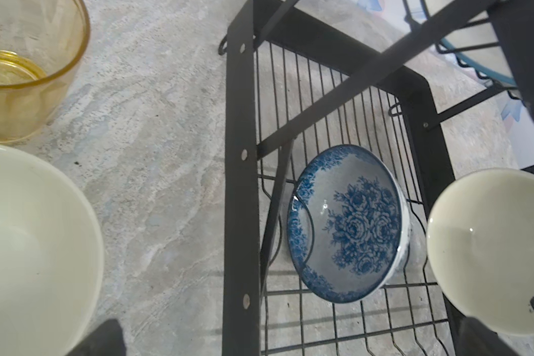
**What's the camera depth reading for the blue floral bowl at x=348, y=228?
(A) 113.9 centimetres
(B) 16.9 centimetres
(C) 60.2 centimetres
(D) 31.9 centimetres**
D

